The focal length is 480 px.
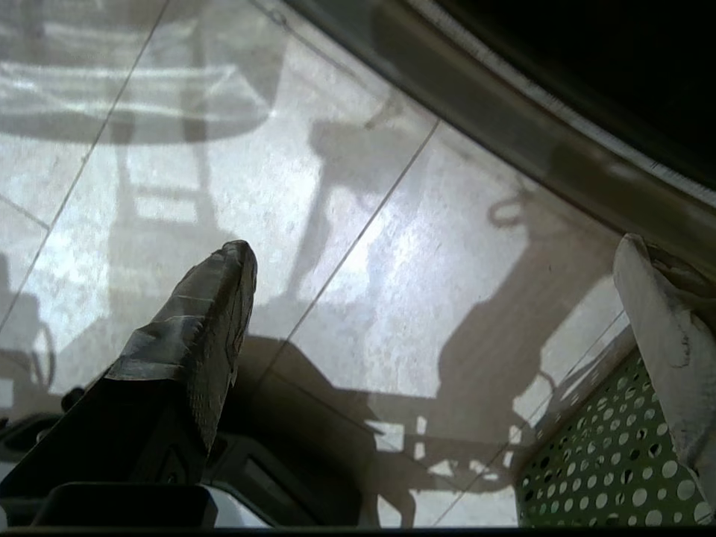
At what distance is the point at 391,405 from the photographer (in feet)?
2.20

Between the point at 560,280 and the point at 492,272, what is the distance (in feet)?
0.29

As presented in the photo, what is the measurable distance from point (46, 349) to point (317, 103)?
0.51m

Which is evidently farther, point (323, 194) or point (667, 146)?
point (323, 194)

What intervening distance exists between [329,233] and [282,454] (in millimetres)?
302

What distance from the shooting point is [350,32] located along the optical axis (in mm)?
267

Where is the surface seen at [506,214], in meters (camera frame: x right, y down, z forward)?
(0.187, -0.069, 0.594)

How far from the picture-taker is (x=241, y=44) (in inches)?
22.83

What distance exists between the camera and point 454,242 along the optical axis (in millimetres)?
609

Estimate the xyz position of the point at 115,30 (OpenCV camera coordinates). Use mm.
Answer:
(-289, -283, 590)

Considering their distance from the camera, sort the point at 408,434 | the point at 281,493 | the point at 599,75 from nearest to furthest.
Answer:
the point at 599,75 < the point at 281,493 < the point at 408,434

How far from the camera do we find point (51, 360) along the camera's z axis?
70.5cm

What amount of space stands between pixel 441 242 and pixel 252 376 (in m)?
0.32

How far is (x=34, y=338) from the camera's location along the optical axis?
0.70m

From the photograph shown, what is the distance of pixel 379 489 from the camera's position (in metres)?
0.70

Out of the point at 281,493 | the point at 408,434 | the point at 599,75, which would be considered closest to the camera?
the point at 599,75

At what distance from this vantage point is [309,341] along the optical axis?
2.166 feet

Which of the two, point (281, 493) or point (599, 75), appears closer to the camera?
point (599, 75)

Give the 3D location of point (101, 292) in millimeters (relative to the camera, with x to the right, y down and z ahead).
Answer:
(-346, 33, 672)

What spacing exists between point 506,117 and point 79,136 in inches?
22.17

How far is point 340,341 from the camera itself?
65.6 cm

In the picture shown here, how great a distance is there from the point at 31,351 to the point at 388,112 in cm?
59.6

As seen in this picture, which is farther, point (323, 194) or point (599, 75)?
point (323, 194)
